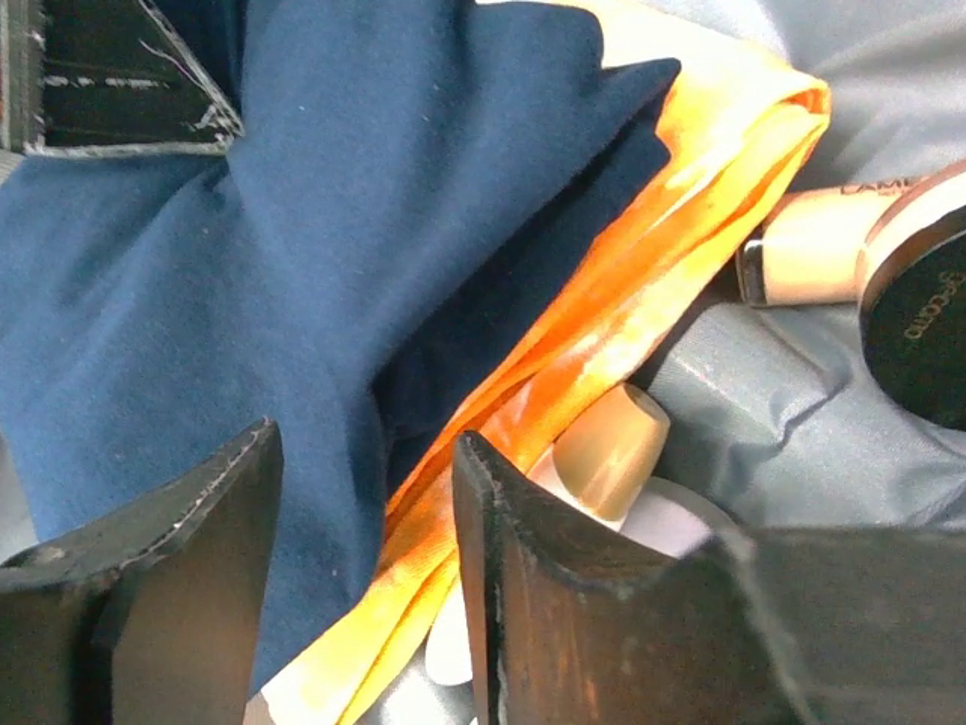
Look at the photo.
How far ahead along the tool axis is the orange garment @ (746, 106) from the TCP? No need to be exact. ~0.08 m
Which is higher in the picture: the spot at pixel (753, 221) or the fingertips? the spot at pixel (753, 221)
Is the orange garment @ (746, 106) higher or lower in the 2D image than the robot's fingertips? higher
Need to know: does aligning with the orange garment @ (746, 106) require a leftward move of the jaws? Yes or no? no
